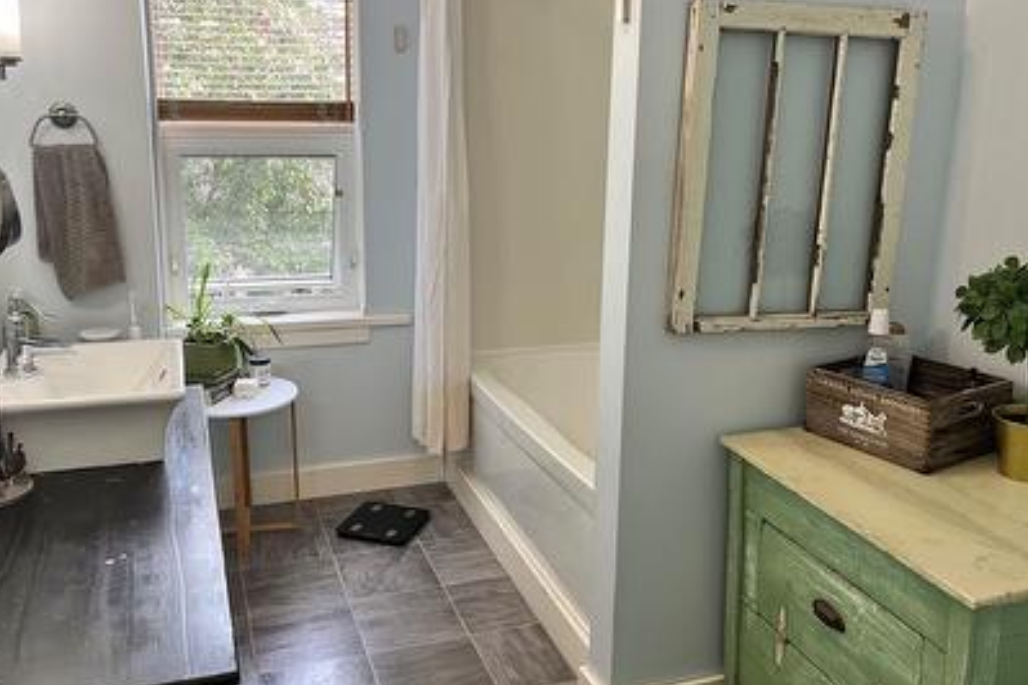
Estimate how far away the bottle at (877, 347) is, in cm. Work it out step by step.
Endpoints: (877, 307), (876, 384)
Physical size ~ 16.7 cm
Apparent size = sqrt((877 - 876)**2 + (384 - 307)**2) = 77 px
Focal length ~ 900 px
Depth = focal length * physical size / apparent size = 900 * 16.7 / 77 = 195.2 cm
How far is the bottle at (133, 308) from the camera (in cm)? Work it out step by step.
Endpoints: (131, 289), (136, 339)
Physical size ~ 14.9 cm
Apparent size = sqrt((136 - 131)**2 + (339 - 289)**2) = 50 px
Depth = focal length * physical size / apparent size = 900 * 14.9 / 50 = 268.2 cm
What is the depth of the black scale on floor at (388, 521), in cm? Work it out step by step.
Endpoints: (344, 518), (423, 530)
Physical size ~ 28.4 cm
Apparent size = sqrt((423 - 344)**2 + (530 - 518)**2) = 80 px
Depth = focal length * physical size / apparent size = 900 * 28.4 / 80 = 319.5 cm
